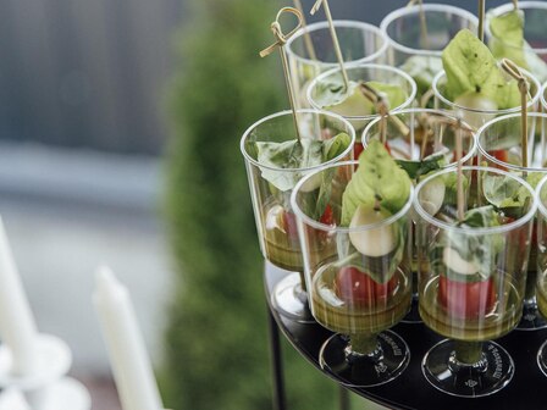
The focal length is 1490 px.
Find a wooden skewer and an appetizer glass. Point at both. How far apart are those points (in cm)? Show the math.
Wooden skewer: pixel (283, 56), depth ≈ 69.9 cm
Appetizer glass: pixel (470, 281), depth ≈ 65.9 cm
Offset in the image plane ≈ 13.3 cm
Depth offset = 69.9 − 65.9 = 4.0 cm
Straight-line distance = √(offset in the image plane² + depth offset²) = √(13.3² + 4.0²) = 13.9 cm
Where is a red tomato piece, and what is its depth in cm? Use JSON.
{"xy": [362, 287], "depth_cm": 67.7}
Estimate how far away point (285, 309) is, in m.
0.757
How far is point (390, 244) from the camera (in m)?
0.663
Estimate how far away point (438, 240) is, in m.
0.657
